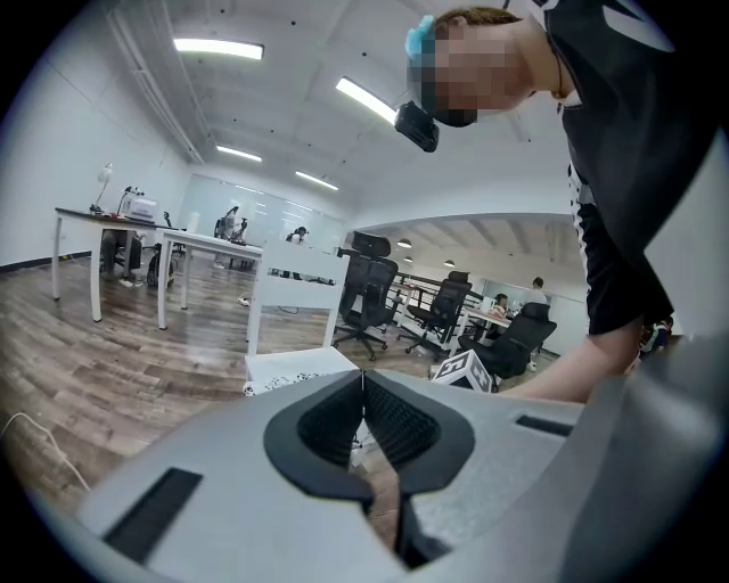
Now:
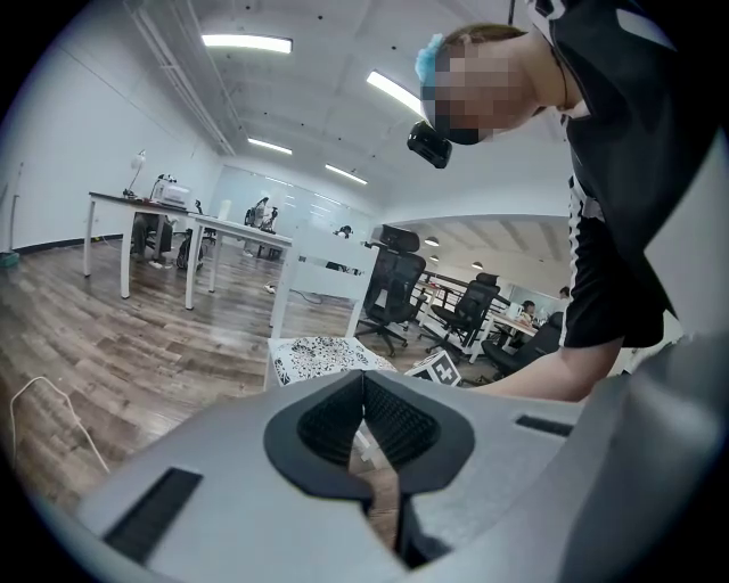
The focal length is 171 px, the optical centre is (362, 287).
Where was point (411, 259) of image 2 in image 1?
[384, 263]
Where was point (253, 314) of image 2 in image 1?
[228, 330]
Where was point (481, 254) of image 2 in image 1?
[452, 252]
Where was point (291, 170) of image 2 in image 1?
[261, 177]
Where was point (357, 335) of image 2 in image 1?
[335, 343]
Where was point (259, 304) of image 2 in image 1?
[233, 318]
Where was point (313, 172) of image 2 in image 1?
[284, 179]
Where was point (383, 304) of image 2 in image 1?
[359, 309]
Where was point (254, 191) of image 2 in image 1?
[224, 200]
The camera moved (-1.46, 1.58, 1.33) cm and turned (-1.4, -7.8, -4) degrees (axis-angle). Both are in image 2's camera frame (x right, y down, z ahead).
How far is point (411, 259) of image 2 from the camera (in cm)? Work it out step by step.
Same point in image 1: (384, 263)
Lens distortion: small
Without the rotation = (384, 263) rotated by (1.4, 7.8, 4) degrees = (410, 260)
Shift in x = 410 − 411 = -1 px, too small to triangulate
Depth ≈ 129.1 cm
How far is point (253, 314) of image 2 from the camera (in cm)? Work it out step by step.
Same point in image 1: (228, 330)
Lens distortion: too large to triangulate
Depth ≈ 148.0 cm
